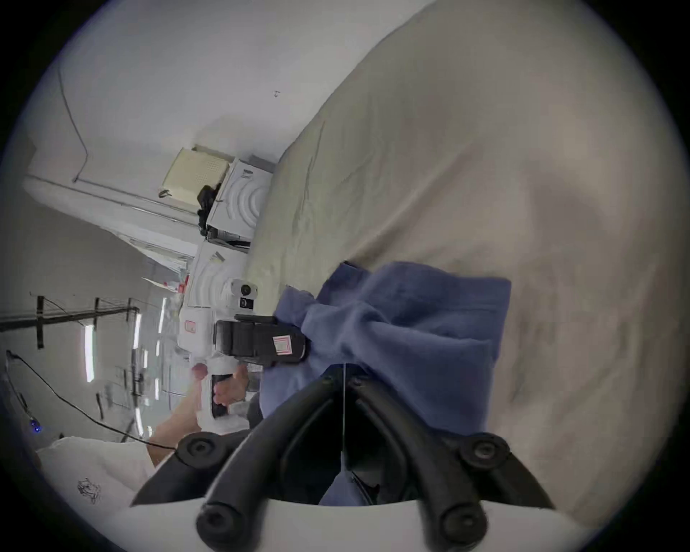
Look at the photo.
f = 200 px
Operator: distance point (383, 254) and point (269, 158)
I need it in metres. Leave out the unit.
Robot: 1.592
Operator: Depth estimate for point (366, 225), please. I need it in metres. Leave out the unit.
Robot: 0.215
Operator: How far away does point (269, 158) sit from the point where this was shot? I need it in metres. Leave out the unit.
Robot: 1.343
Operator: Tell me the distance from the camera to point (225, 252). I need it in metres. Leave out the unit.
Robot: 1.181
Operator: Give me the direct distance from point (260, 140) to point (176, 238). I need it in metres. Leave out the unit.
Robot: 1.344
